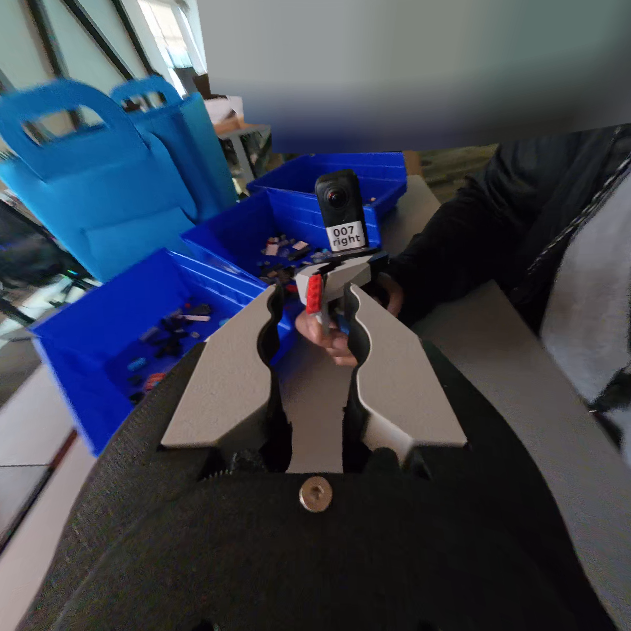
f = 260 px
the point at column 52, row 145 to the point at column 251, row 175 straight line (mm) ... 1217
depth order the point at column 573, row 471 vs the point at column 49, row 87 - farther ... point at column 49, row 87
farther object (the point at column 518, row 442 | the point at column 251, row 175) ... point at column 251, row 175
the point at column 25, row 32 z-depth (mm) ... 3646
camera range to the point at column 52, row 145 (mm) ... 401
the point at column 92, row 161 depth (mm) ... 419
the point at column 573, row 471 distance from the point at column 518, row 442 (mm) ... 249
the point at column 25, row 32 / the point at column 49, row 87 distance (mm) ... 6099
